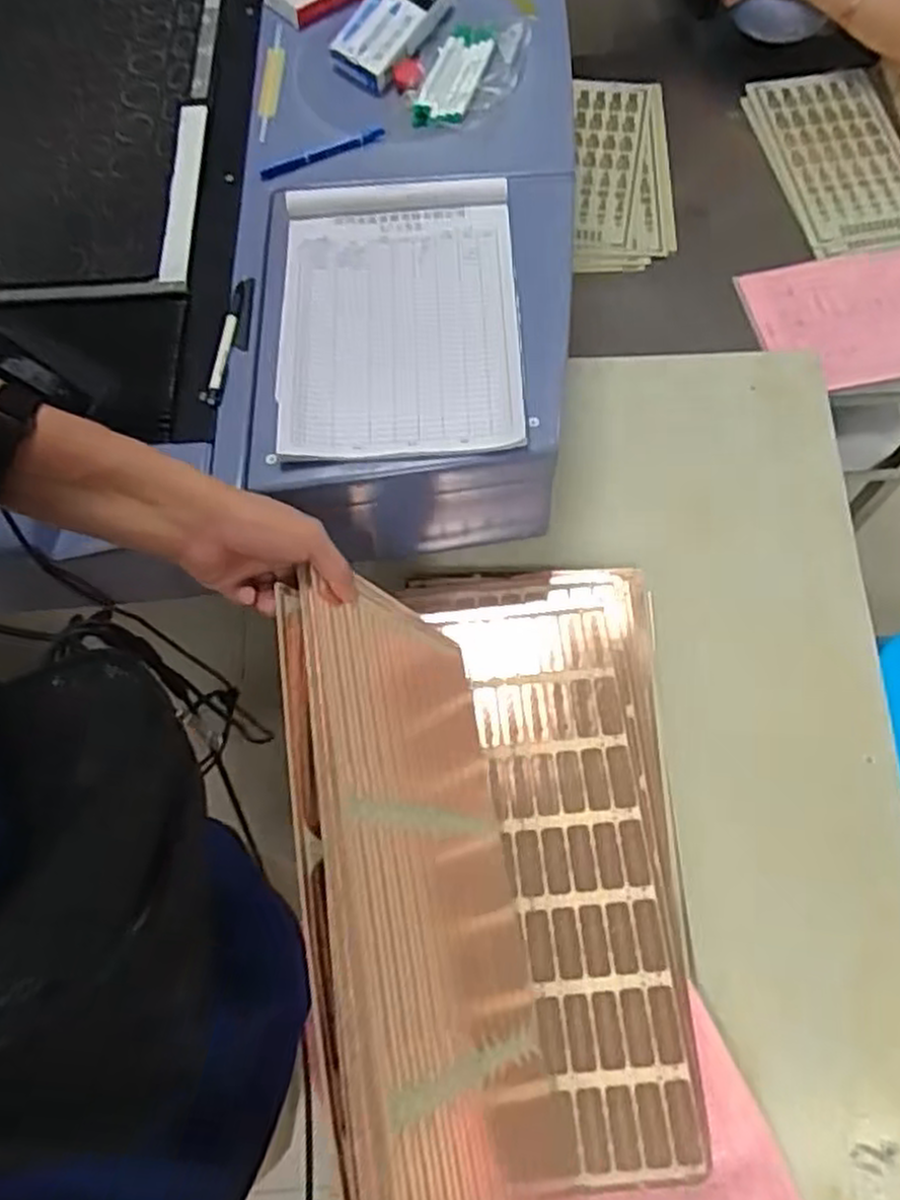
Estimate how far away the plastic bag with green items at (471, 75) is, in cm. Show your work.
Opposite edges: (413, 124), (534, 16)
Real size across the line of sight ≈ 18.1 cm
Apparent size = √((534 − 413)² + (124 − 16)²) = 162 px
Focal length ≈ 800 px
Distance from the camera = focal length × real size / apparent size = 800 × 18.1 / 162 = 89.4 cm
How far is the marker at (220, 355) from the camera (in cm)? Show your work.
Opposite edges: (235, 315), (207, 404)
Real size across the line of sight ≈ 8.5 cm
Apparent size = √((235 − 207)² + (404 − 315)²) = 93 px
Distance from the camera = focal length × real size / apparent size = 800 × 8.5 / 93 = 73.1 cm
